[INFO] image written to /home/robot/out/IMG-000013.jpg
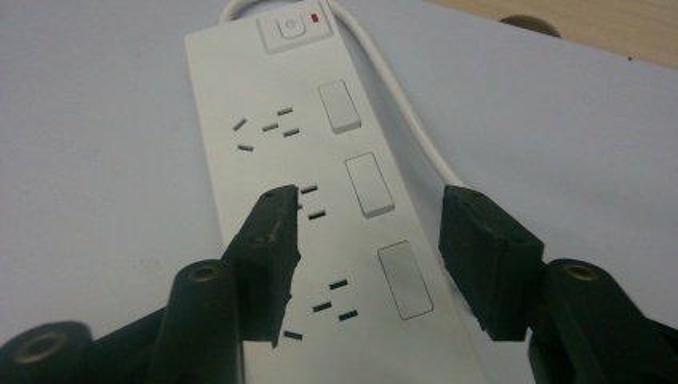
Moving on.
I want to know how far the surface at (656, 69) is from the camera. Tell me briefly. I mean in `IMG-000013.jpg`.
Its depth is about 19.7 centimetres.
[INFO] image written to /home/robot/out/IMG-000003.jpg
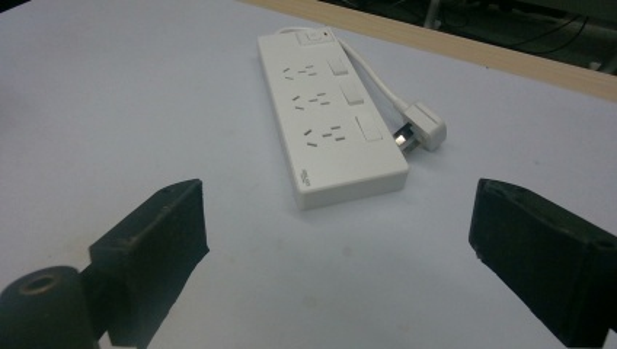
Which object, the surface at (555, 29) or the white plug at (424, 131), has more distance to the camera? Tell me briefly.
I think the surface at (555, 29).
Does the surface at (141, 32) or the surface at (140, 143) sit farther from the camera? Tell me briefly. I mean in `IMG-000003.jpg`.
The more distant is the surface at (141, 32).
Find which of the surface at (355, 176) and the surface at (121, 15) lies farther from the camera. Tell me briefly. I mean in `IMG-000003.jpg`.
That would be the surface at (121, 15).
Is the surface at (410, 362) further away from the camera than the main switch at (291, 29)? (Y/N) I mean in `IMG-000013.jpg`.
N.
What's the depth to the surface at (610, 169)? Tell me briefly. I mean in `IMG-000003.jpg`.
That's 26.4 centimetres.
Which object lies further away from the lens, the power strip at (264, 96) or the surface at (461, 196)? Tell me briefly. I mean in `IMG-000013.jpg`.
The power strip at (264, 96), it's more distant.
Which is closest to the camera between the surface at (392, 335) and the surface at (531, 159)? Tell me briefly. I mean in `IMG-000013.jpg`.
The surface at (392, 335), it seems.
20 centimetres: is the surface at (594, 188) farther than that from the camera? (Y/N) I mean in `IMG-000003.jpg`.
Y.
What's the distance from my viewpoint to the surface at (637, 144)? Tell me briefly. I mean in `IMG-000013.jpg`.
The camera is 18.2 centimetres from the surface at (637, 144).
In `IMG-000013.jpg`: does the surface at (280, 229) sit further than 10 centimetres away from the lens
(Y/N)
N.
